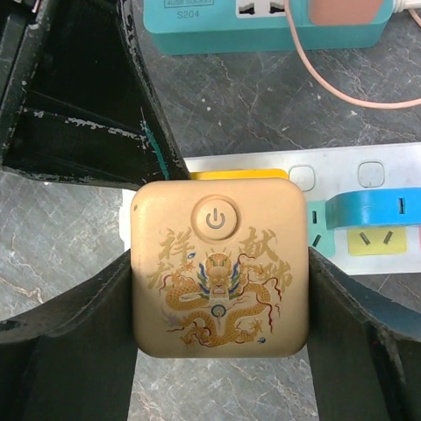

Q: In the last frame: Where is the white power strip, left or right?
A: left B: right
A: B
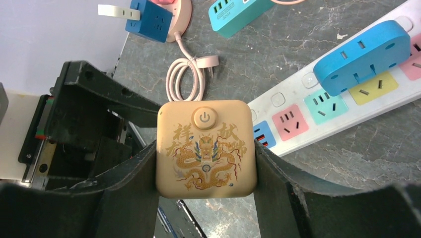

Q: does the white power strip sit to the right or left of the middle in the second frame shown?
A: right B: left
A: A
